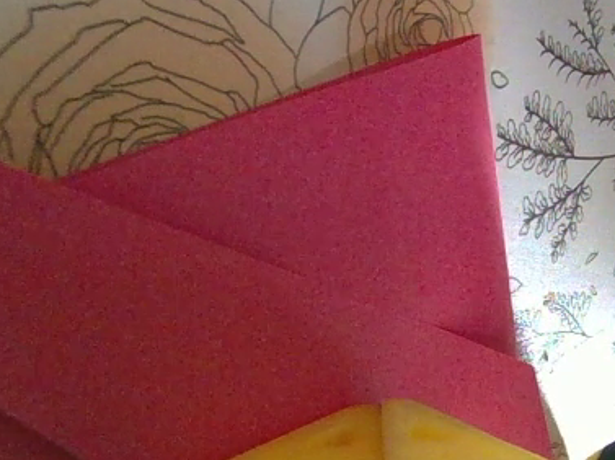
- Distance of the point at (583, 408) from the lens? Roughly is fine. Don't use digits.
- Fourteen centimetres
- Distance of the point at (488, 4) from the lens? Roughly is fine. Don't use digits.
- Ten centimetres
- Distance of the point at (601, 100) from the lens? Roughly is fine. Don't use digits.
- Twelve centimetres
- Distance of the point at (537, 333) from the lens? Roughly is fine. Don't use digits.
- Twelve centimetres
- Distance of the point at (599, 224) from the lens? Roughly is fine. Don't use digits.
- Thirteen centimetres
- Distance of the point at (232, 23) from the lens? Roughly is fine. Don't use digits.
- Seven centimetres
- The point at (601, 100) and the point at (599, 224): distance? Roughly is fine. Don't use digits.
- Three centimetres
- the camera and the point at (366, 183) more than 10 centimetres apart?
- No
